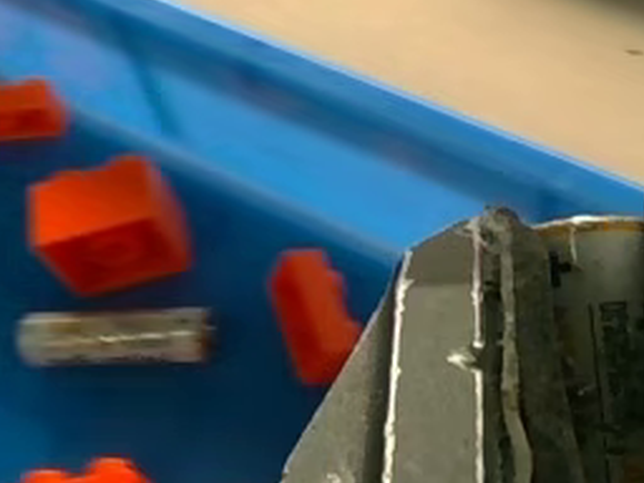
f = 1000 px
| the spot at pixel <142, 340> distance from viewpoint | 252 millimetres |
| the spot at pixel <381, 94> camera range | 216 millimetres |
| distance from the spot at pixel <154, 210> to the spot at pixel <381, 94> | 68 millimetres |
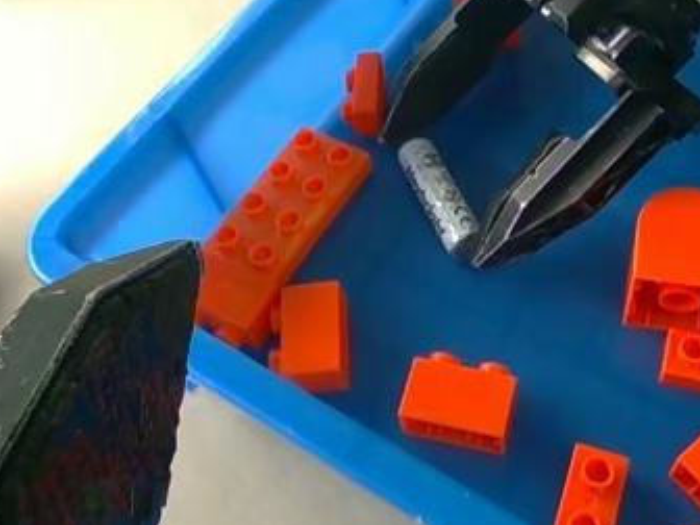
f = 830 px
| the spot at pixel <646, 138> distance from viewpoint | 223 millimetres |
| the spot at pixel <471, 11> camera range | 269 millimetres |
| distance from the spot at pixel <7, 163> to the spot at pixel <471, 11> | 187 millimetres |
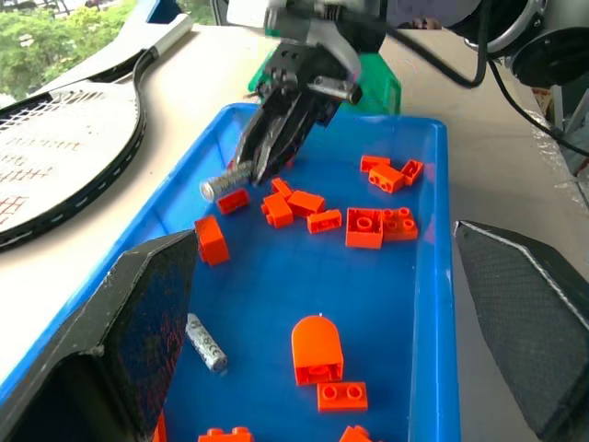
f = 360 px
| the spot at pixel <265, 243> distance from viewpoint | 316 millimetres |
| the spot at pixel <213, 290> camera range | 288 millimetres |
| distance from the spot at pixel <187, 273> to the spot at pixel <265, 243> | 225 millimetres |
